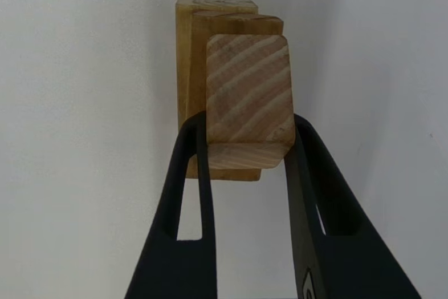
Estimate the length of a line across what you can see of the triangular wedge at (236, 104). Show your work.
True size ~ 2.5 cm
Endpoints: (205, 107), (292, 101)
Size in the image = sqrt((292 - 205)**2 + (107 - 101)**2) = 87 px
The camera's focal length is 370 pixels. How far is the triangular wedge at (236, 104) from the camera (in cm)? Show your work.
Distance from the camera = focal length * true size / size in the image = 370 * 2.5 / 87 = 10.6 cm
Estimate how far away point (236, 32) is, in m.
0.12
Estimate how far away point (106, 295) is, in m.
0.22
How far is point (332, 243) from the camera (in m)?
0.08
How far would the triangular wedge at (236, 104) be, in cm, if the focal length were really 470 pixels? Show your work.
Distance from the camera = focal length * true size / size in the image = 470 * 2.5 / 87 = 13.5 cm
